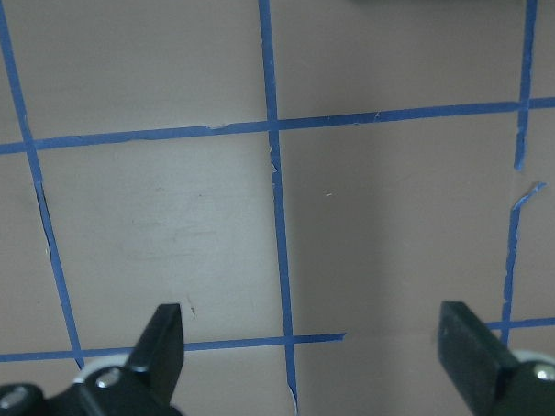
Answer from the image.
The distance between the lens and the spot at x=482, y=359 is 11.2 centimeters.
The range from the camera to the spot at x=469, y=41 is 39.3 centimeters.
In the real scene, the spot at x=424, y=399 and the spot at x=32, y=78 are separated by 54.1 centimeters, point to point.
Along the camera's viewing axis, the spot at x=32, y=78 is 40.3 centimeters out.
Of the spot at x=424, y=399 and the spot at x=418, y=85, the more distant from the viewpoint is the spot at x=424, y=399.
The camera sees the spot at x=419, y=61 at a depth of 39.8 centimeters.
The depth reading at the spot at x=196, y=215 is 43.9 centimeters.
